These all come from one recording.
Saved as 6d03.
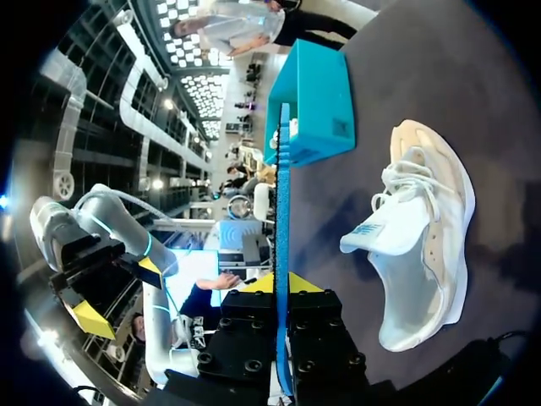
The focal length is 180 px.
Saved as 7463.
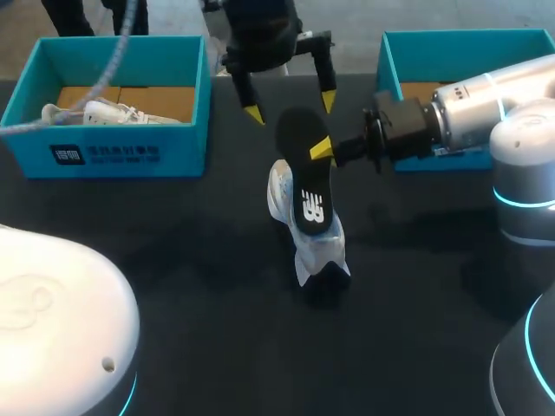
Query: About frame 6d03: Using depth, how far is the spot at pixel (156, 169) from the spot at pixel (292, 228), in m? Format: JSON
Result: {"estimate_m": 7.218}
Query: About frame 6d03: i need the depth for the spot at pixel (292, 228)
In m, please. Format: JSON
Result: {"estimate_m": 0.778}
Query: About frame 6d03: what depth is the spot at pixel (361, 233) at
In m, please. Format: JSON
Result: {"estimate_m": 0.128}
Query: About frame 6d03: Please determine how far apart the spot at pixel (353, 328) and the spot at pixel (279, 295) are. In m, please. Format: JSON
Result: {"estimate_m": 0.379}
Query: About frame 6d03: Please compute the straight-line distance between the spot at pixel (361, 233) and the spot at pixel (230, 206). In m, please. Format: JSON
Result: {"estimate_m": 3.293}
